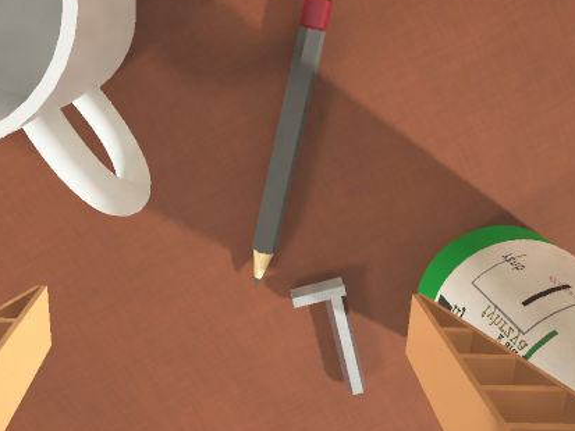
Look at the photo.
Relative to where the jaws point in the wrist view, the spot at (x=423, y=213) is 0.004 m up.
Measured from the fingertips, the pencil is 0.075 m away.
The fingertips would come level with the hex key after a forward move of 0.061 m.
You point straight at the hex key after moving 0.043 m right and 0.041 m down.
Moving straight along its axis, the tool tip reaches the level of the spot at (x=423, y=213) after 0.070 m.
